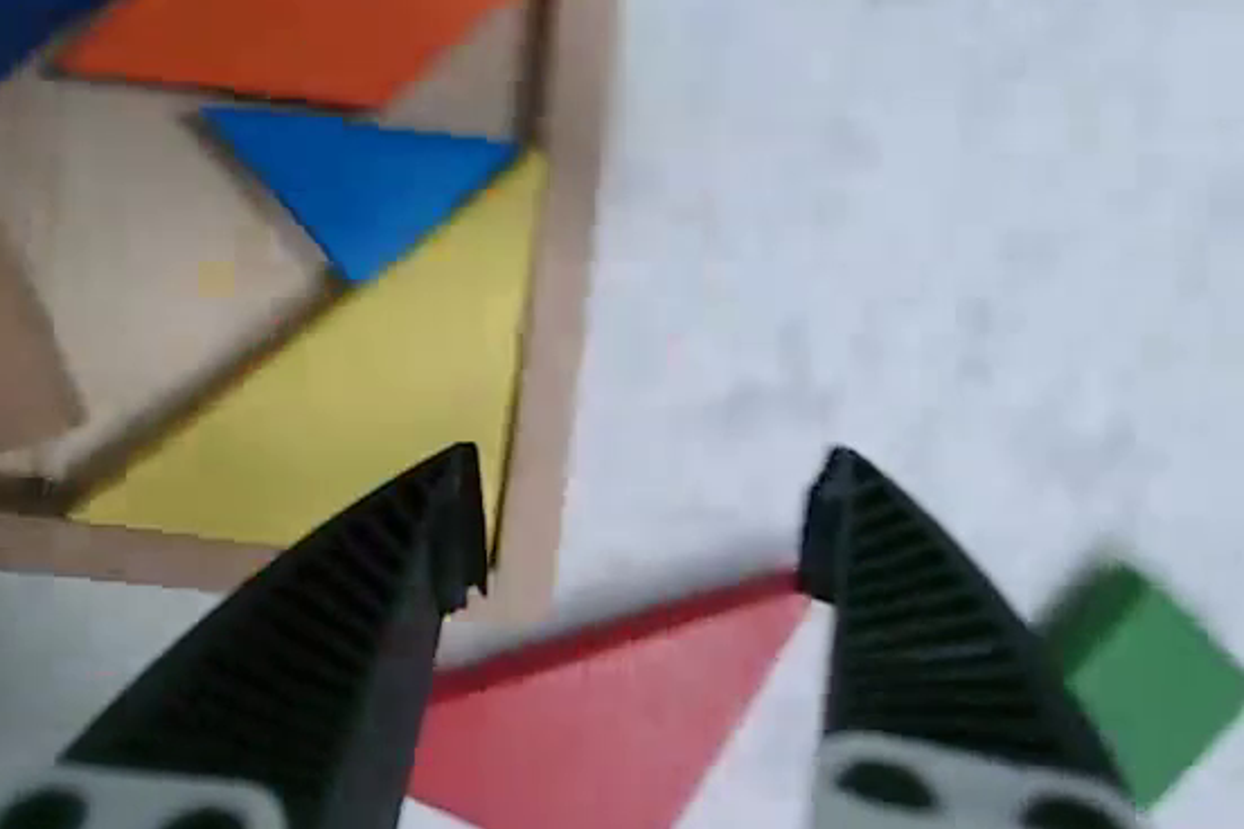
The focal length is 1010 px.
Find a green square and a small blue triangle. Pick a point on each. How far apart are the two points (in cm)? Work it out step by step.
Green square: at (1161, 692), depth ≈ 19.1 cm
Small blue triangle: at (370, 188), depth ≈ 16.1 cm
Gap in the image plane ≈ 17.0 cm
Depth gap = 19.1 - 16.1 = 3.0 cm
Straight-line distance = sqrt(gap in the image plane^2 + depth gap^2) = sqrt(17.0^2 + 3.0^2) = 17.3 cm
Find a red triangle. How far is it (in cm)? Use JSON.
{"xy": [575, 744], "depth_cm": 18.0}
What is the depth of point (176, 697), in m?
0.088
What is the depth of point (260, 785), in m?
0.080
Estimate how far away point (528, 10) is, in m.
0.162
